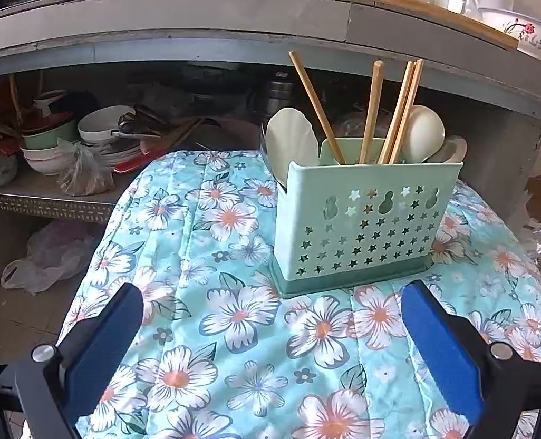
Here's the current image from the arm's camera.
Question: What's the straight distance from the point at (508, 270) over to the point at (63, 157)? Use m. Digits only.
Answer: 0.856

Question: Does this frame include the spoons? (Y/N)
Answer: Y

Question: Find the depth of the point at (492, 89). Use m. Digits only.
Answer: 0.433

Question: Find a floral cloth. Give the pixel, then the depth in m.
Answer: (219, 389), 0.231 meters

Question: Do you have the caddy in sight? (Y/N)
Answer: Y

